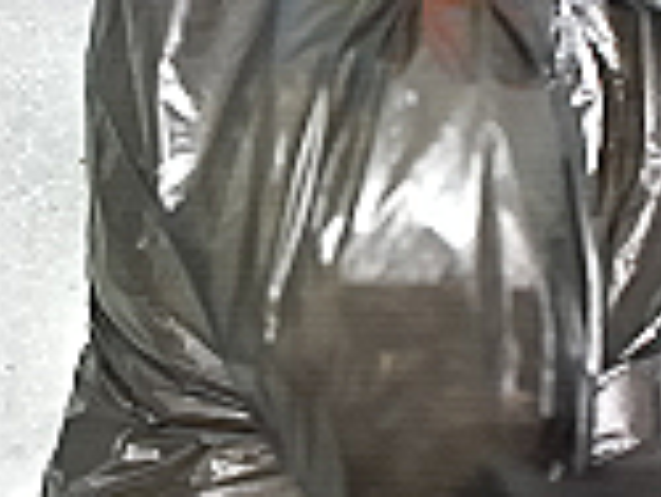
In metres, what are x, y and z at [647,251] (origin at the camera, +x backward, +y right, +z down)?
(-0.128, 0.085, 0.001)

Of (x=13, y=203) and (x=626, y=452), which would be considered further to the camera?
(x=13, y=203)

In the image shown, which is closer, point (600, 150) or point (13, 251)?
point (600, 150)

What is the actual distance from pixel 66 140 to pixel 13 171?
82mm

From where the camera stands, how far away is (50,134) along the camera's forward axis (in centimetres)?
68.8

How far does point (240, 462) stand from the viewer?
0.430ft

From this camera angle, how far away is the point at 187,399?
138mm

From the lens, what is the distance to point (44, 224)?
2.214 feet

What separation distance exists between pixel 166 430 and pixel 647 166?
0.508 ft

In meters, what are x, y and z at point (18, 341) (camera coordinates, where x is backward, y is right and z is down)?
(-0.655, -0.424, 0.126)

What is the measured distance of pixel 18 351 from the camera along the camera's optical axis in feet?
2.147

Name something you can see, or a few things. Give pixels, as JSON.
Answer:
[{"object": "brownish mass", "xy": [430, 362]}]

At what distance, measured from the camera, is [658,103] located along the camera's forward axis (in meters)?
0.131

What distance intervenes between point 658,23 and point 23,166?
755mm

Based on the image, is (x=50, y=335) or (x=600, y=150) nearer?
(x=600, y=150)

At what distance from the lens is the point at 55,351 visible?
0.665m

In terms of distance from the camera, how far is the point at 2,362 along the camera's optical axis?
2.130 feet

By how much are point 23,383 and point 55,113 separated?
381 millimetres
